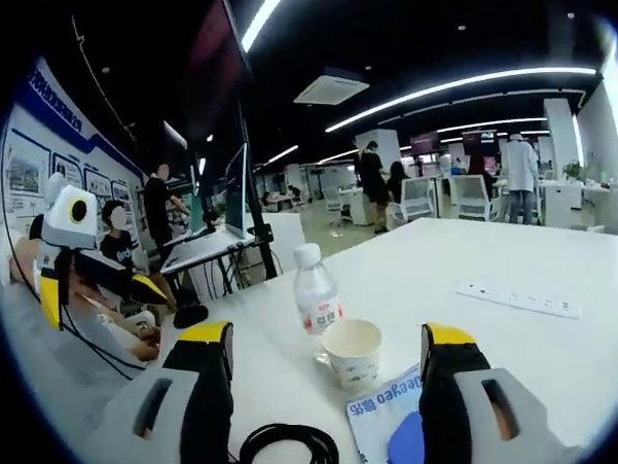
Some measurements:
which farther point x=424, y=292 or point x=414, y=104: Point x=414, y=104
which farther point x=313, y=180 or point x=200, y=78: Point x=313, y=180
which farther point x=475, y=99 or point x=207, y=73: Point x=475, y=99
camera range to point x=382, y=227: 3.69 metres
